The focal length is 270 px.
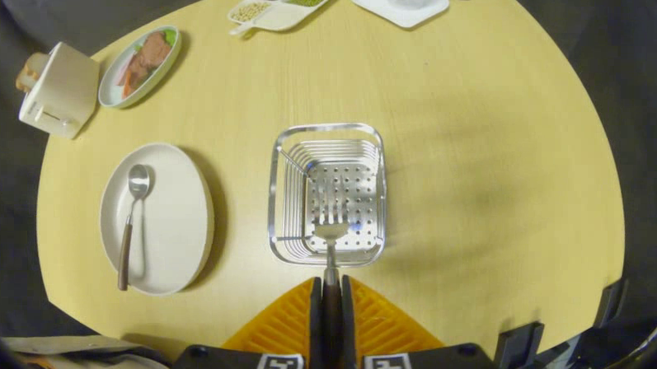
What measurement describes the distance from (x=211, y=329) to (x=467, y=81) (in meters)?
0.490

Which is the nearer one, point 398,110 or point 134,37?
point 398,110

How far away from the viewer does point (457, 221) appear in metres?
0.259

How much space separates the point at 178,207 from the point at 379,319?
30.2 centimetres

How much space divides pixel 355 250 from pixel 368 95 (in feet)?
0.668

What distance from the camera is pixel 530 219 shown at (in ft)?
0.799

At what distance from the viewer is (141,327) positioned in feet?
0.970

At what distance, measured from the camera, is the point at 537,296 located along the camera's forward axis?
22.3cm

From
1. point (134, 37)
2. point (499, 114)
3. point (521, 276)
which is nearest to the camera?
point (521, 276)

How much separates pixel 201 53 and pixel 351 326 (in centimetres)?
47.9

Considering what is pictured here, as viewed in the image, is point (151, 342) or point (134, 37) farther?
point (134, 37)

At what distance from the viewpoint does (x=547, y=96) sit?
26.2 cm

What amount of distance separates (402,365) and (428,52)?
374mm

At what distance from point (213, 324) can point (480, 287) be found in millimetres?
325

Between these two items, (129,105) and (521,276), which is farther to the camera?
(129,105)

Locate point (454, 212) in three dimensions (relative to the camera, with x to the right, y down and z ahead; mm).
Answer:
(132, 35, 261)

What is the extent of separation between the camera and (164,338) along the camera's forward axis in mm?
287

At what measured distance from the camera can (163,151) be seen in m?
0.311

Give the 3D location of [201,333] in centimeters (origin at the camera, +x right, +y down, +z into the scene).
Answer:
(-17.2, 23.0, 28.0)

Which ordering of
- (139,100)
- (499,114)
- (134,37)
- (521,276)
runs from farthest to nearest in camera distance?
(134,37), (139,100), (499,114), (521,276)

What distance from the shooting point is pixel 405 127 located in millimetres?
287

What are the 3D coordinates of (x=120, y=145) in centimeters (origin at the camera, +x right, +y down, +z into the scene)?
(-35.9, -7.6, 36.0)

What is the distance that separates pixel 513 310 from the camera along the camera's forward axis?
226 millimetres
